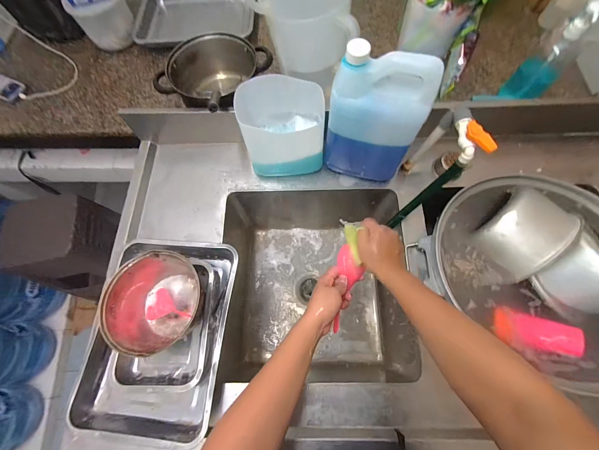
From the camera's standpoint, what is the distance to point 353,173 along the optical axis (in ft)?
2.248

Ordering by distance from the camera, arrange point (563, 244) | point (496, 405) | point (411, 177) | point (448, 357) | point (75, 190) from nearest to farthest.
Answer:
1. point (496, 405)
2. point (448, 357)
3. point (563, 244)
4. point (411, 177)
5. point (75, 190)

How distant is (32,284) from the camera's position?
1264 millimetres

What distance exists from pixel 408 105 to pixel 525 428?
0.480m

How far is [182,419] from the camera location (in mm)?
540

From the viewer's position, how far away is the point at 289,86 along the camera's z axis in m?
0.603

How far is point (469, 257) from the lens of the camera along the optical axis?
60.2 centimetres

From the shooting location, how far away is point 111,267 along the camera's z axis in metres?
0.629

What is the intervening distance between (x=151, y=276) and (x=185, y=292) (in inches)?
3.35

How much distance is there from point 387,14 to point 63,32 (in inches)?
42.41

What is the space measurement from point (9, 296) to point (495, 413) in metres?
1.777

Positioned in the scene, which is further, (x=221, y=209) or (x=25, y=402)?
(x=25, y=402)

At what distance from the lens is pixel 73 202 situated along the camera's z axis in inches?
40.48

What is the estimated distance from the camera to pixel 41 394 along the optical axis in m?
1.312

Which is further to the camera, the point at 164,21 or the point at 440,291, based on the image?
the point at 164,21

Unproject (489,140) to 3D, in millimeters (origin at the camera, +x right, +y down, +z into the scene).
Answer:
(319, -141, 448)

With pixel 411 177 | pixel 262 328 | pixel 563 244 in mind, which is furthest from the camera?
pixel 262 328

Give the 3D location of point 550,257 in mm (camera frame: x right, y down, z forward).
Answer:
(523, 67, 557)

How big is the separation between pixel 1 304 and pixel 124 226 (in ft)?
3.488

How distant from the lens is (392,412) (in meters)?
0.527

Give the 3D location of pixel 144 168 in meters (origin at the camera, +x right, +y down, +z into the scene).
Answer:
(-0.436, -0.159, 0.750)

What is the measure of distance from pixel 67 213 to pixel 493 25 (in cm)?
162.0

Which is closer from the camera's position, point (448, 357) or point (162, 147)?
point (448, 357)
